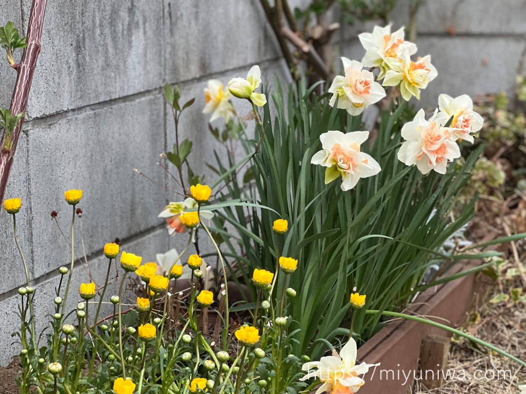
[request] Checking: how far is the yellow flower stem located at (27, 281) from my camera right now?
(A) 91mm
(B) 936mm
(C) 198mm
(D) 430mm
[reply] B
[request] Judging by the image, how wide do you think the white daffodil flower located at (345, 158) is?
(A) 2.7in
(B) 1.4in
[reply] A
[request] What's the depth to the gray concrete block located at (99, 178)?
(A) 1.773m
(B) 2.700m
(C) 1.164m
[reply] C
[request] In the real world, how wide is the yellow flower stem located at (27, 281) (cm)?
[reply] 0.2cm.
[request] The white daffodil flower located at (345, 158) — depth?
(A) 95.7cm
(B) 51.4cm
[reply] A
